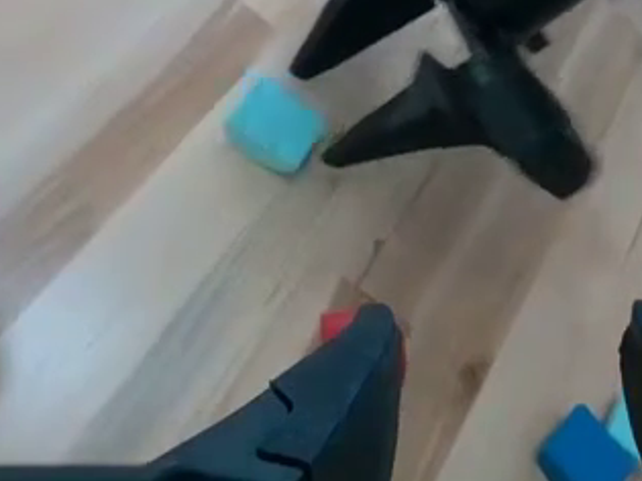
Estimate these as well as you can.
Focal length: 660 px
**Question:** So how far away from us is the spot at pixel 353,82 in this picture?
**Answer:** approximately 0.33m

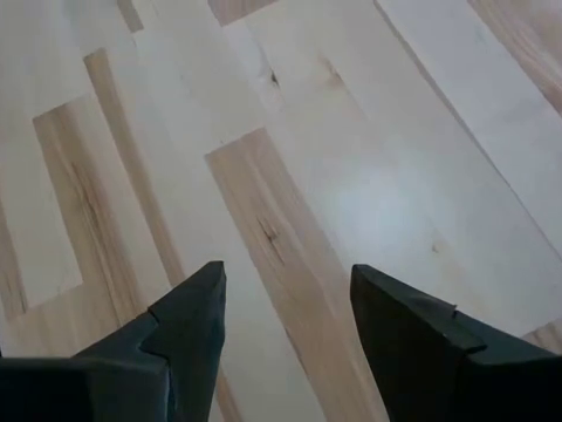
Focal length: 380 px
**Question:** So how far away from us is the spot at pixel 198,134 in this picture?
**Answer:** approximately 0.21m

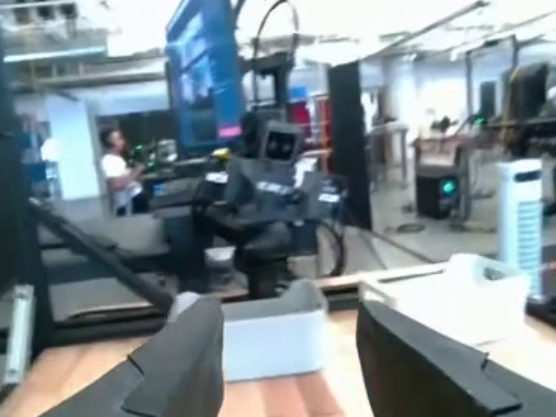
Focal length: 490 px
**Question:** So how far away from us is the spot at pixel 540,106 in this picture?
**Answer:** approximately 4.64m

